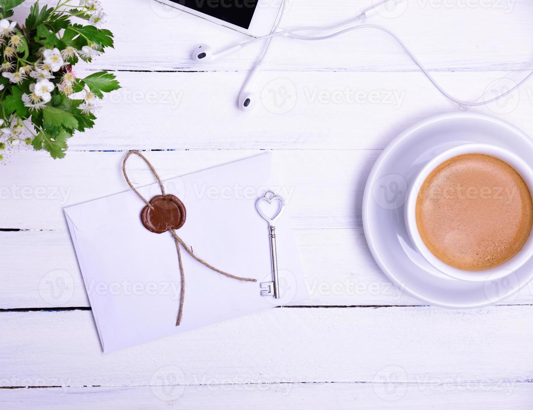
In the real world, how long is the silver key in cm? No need to be exact.
Answer:
8
How wide do my fingers need to spread to hold the brown wax seal in cm? No need to be exact.
Answer:
3
size check: the earphone earbud located at (212,54) or the twine string, which wins?
Answer:
twine string
Length of the white envelope in cm? No need to be exact.
Answer:
16
